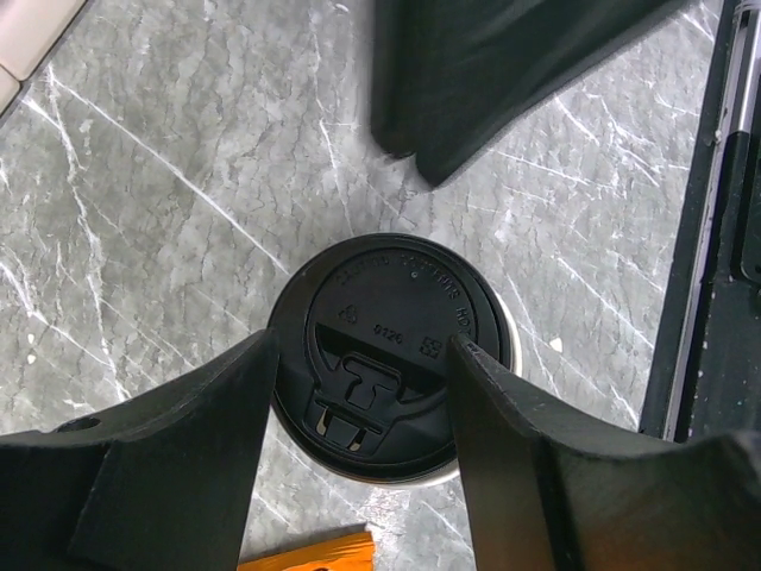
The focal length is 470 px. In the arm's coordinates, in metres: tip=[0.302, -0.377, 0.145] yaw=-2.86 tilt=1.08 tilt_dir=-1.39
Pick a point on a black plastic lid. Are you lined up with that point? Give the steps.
Black plastic lid: at (365, 318)
Spot straight below the gripper: (355, 345)
Error right in the picture ≈ 0.003 m
Error up in the picture ≈ 0.010 m
Picture right, in the arm's axes = (cos(yaw), sin(yaw)) = (cos(-2.86), sin(-2.86)) = (-0.961, -0.278)
Picture up, in the arm's axes = (-sin(yaw), cos(yaw)) = (0.278, -0.961)
Move = error right × picture right + error up × picture up = 0.003 × (-0.961, -0.278) + 0.010 × (0.278, -0.961) = (0.000, -0.010) m
Goal = tip + move = (0.302, -0.377) + (0.000, -0.010) = (0.302, -0.387) m
Distance to move = √(0.000² + (-0.010)²) = 0.010 m
Lined up (within 0.02 m)? 0.010 < 0.02, so yes
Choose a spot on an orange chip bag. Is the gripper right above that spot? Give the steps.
Orange chip bag: at (347, 553)
Spot straight below the gripper: (355, 345)
Error right in the picture ≈ 0.012 m
Error up in the picture ≈ -0.103 m
Picture right, in the arm's axes = (cos(yaw), sin(yaw)) = (cos(-2.86), sin(-2.86)) = (-0.961, -0.278)
Picture up, in the arm's axes = (-sin(yaw), cos(yaw)) = (0.278, -0.961)
Move = error right × picture right + error up × picture up = 0.012 × (-0.961, -0.278) + (-0.103) × (0.278, -0.961) = (-0.040, 0.096) m
Goal = tip + move = (0.302, -0.377) + (-0.040, 0.096) = (0.262, -0.281) m
Distance to move = √((-0.040)² + 0.096²) = 0.104 m
Lined up (within 0.02 m)? 0.104 ≥ 0.02, so no
